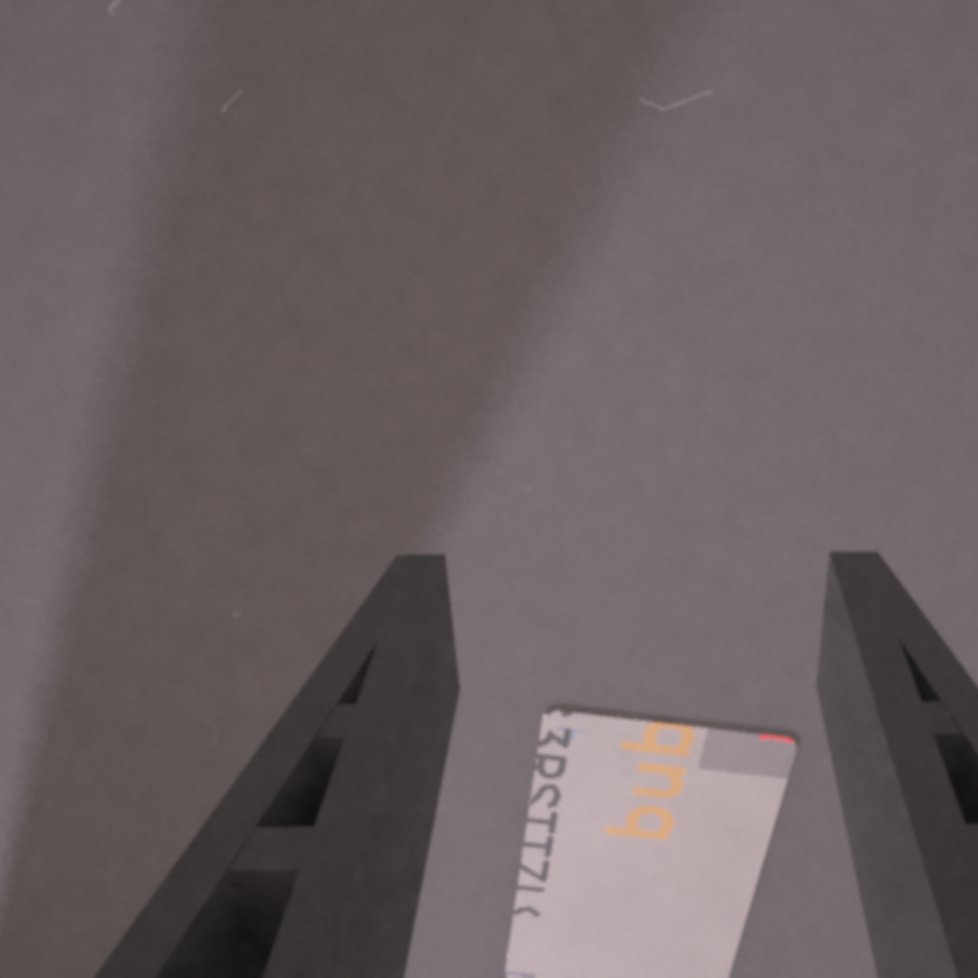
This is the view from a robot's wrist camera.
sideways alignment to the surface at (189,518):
Left: 3.3 inches
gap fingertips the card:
6.7 inches
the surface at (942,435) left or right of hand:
Right
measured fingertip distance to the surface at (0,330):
5.9 inches
